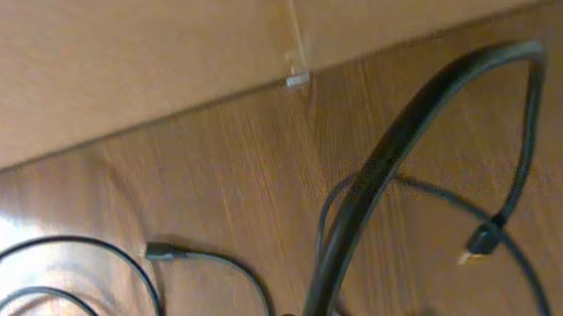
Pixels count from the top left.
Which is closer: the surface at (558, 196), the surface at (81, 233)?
the surface at (558, 196)
